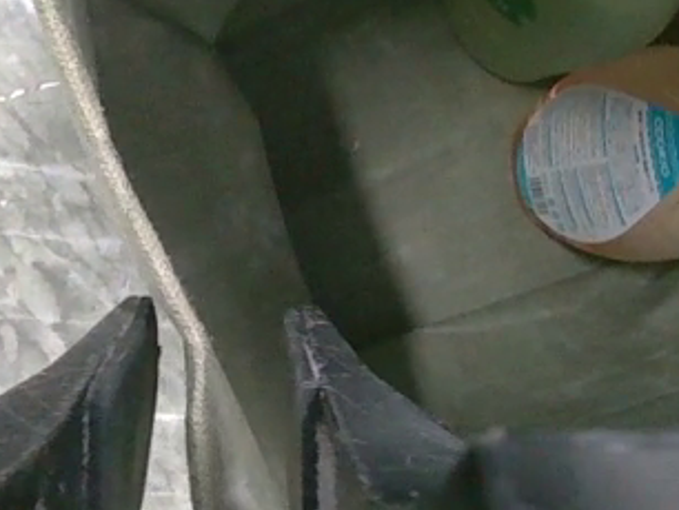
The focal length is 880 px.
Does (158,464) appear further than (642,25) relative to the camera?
Yes

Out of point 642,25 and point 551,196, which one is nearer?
point 642,25

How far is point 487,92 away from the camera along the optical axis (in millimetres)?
431

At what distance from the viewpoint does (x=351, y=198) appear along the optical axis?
41.0 centimetres

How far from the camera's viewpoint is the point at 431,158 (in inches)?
16.65

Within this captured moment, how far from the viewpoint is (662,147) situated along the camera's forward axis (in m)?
0.338

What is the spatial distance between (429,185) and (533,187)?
49 millimetres

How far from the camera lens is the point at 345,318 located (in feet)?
1.338

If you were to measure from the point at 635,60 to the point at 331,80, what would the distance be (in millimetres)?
131

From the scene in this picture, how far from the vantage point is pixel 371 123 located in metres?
0.412

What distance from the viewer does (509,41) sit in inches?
15.24

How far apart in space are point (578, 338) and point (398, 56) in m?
0.153

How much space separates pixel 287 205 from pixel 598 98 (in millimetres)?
141

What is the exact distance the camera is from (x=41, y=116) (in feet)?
1.188

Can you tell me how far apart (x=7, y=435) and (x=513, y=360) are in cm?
30.0

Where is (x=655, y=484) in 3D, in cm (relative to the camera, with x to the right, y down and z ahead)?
(1.3, 1.0, 3.8)

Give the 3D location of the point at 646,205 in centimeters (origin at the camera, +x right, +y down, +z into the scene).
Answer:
(11.9, -2.0, 35.3)

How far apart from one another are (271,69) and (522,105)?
5.05 inches

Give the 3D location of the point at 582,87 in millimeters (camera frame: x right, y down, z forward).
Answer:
(105, -73, 388)

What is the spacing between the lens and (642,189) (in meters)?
0.353
